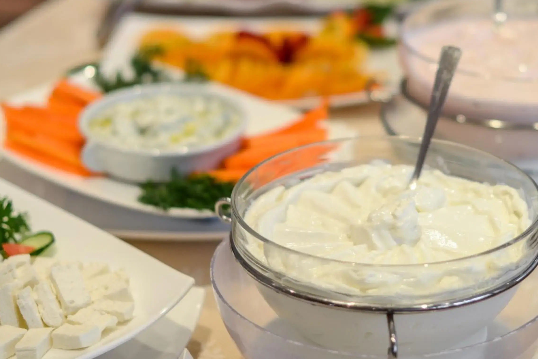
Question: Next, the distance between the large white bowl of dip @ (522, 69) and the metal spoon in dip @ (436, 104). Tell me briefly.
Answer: I'd say 149 mm.

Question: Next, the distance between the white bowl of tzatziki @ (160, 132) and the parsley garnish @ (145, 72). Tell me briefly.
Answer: I'd say 160 mm.

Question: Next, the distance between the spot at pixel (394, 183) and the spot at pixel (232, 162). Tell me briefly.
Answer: I'd say 196 mm.

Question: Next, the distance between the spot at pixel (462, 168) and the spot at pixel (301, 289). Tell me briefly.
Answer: I'd say 150 mm.

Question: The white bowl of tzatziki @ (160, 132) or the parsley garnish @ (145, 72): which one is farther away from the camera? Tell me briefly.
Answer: Probably the parsley garnish.

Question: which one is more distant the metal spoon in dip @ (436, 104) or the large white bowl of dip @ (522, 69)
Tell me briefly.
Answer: The large white bowl of dip is the farther one.

